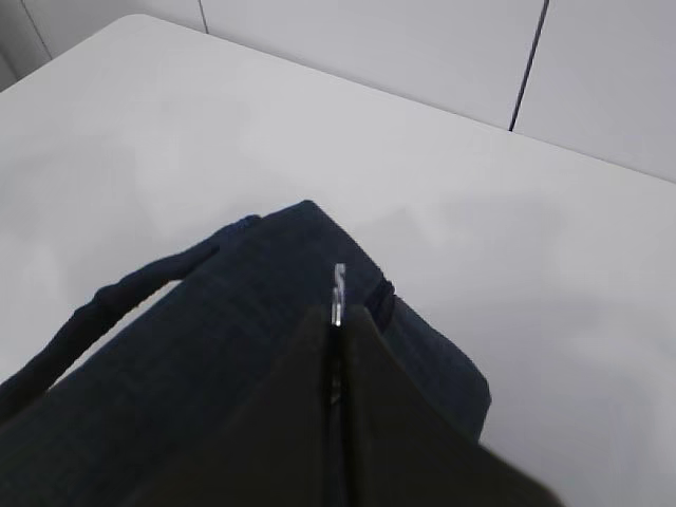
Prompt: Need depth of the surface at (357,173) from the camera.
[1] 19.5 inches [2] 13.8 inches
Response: 1

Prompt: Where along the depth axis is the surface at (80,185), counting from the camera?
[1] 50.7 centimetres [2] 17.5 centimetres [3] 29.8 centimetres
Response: 1

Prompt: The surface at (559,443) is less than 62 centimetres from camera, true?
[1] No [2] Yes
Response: 2

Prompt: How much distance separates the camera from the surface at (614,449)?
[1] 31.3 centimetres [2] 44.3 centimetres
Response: 1

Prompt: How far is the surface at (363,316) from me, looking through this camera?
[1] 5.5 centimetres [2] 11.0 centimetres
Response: 2

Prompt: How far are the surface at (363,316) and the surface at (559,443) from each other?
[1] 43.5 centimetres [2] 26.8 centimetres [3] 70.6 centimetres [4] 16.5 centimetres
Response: 2

